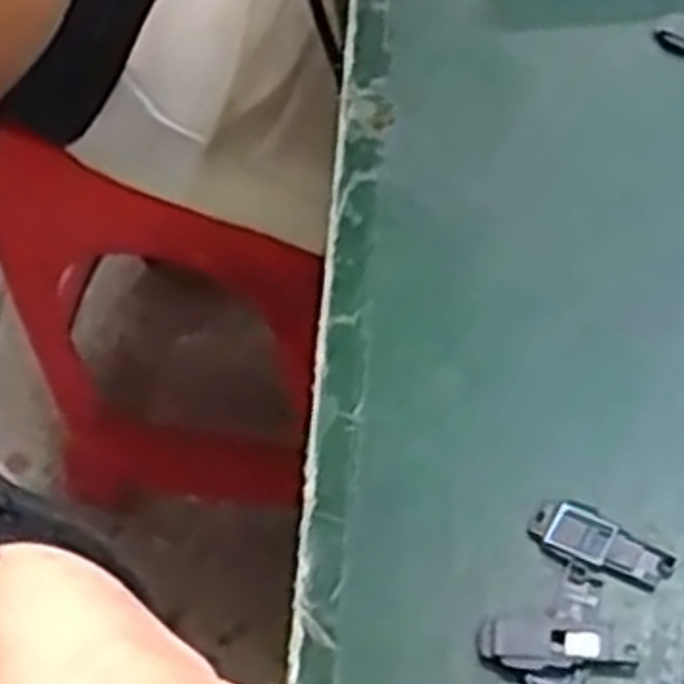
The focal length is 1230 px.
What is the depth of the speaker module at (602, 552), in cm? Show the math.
Edge pixels: (536, 515), (659, 585)
Real size ≈ 3.9 cm
Size in pixels = √((659 - 536)² + (585 - 515)²) = 142 px
Distance = focal length × real size / size in pixels = 1230 × 3.9 / 142 = 33.8 cm
